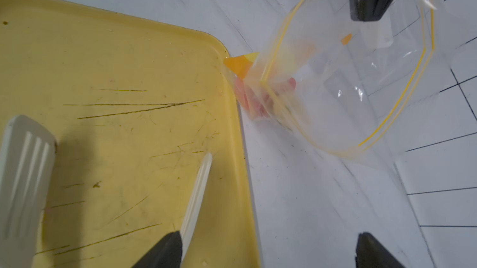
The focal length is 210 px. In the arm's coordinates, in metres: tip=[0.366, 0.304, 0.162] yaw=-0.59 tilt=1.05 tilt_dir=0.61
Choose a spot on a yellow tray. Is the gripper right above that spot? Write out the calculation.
Yellow tray: at (118, 80)
Spot straight below the gripper: (188, 242)
Gap right in the picture ≈ -0.094 m
Gap up in the picture ≈ 0.133 m
Picture right, in the arm's axes = (cos(yaw), sin(yaw)) = (cos(-0.59), sin(-0.59)) = (0.831, -0.556)
Picture up, in the arm's axes = (-sin(yaw), cos(yaw)) = (0.556, 0.831)
Move = gap right * picture right + gap up * picture up = -0.094 * (0.831, -0.556) + 0.133 * (0.556, 0.831) = (-0.004, 0.163) m
Goal = tip + move = (0.366, 0.304) + (-0.004, 0.163) = (0.362, 0.467) m
Length of the move = sqrt((-0.004)^2 + 0.163^2) = 0.163 m
Lined up (within 0.02 m)? 0.163 >= 0.02, so no
